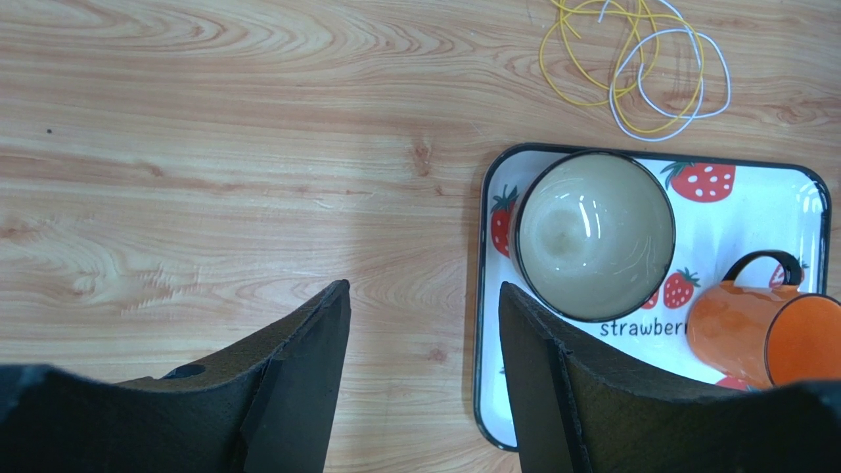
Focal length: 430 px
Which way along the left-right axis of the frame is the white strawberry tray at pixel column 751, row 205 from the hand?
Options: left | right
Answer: right
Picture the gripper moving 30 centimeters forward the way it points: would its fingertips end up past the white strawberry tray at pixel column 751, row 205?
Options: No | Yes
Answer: Yes
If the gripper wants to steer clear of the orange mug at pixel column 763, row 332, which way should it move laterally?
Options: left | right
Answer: left
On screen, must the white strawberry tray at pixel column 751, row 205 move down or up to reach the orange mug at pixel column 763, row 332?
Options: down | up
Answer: down
